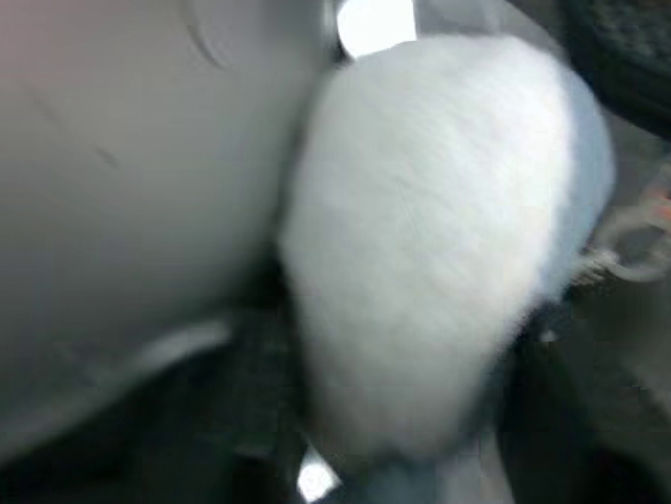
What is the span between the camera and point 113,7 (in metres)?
0.07

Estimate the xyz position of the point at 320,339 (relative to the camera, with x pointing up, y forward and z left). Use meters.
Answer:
(-0.012, 0.076, 0.002)

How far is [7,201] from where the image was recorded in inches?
2.50

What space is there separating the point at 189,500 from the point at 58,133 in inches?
1.77

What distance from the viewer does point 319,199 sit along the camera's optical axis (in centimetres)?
7.6

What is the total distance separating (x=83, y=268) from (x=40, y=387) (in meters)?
0.02

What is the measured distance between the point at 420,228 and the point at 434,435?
28 mm

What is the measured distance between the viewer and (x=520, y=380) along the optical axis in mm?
75

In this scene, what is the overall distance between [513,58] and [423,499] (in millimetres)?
62

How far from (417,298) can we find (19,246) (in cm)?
4.9

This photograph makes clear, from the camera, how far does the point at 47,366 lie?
0.247ft

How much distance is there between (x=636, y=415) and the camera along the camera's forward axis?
0.215 ft

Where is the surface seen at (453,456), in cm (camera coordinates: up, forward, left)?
(-2.9, 7.9, -1.6)

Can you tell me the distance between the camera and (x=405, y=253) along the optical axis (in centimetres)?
7.0

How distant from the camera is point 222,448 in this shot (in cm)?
6.1

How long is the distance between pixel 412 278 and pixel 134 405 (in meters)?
0.05

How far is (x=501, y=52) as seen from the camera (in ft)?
0.26

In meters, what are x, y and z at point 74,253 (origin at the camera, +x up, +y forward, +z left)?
(0.000, 0.072, 0.034)
